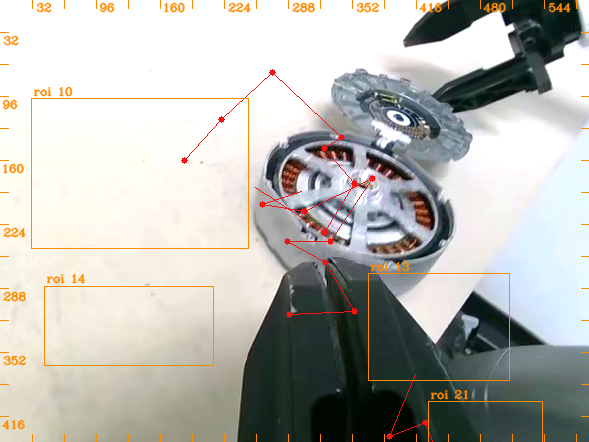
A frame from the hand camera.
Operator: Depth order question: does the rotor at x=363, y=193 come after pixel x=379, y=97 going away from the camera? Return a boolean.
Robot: false
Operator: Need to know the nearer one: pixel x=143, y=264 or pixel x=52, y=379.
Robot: Pixel x=52, y=379 sits closer.
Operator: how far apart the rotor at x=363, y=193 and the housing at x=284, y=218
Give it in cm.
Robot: Straight line: 4.4 cm.
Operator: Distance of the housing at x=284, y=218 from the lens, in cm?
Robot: Around 17.9 cm.
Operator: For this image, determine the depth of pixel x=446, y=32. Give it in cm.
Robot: Around 34.2 cm.
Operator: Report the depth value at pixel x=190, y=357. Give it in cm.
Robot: 14.7 cm or so.
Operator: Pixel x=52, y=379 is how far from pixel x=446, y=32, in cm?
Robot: approx 34.8 cm
